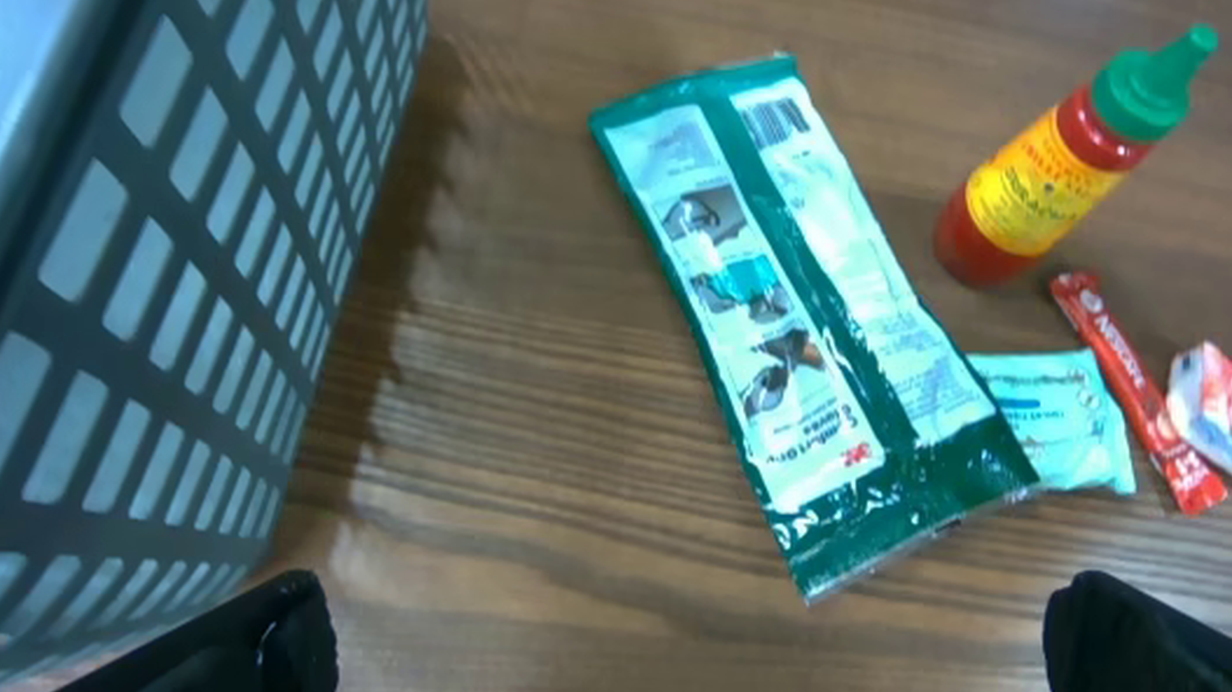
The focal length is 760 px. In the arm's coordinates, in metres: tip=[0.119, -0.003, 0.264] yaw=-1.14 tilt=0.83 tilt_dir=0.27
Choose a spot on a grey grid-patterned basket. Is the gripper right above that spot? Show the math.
Grey grid-patterned basket: pixel (150, 307)
Going straight down, the gripper lands at: (595, 624)
Gap right in the picture ≈ -0.124 m
Gap up in the picture ≈ 0.072 m
Picture right, in the arm's axes = (cos(yaw), sin(yaw)) = (cos(-1.14), sin(-1.14)) = (0.418, -0.909)
Picture up, in the arm's axes = (-sin(yaw), cos(yaw)) = (0.909, 0.418)
Move = gap right × picture right + gap up × picture up = -0.124 × (0.418, -0.909) + 0.072 × (0.909, 0.418) = (0.014, 0.143) m
New position = tip + move = (0.119, -0.003) + (0.014, 0.143) = (0.133, 0.140) m
Distance to move = √(0.014² + 0.143²) = 0.144 m
Lined up (within 0.02 m)? 0.144 ≥ 0.02, so no
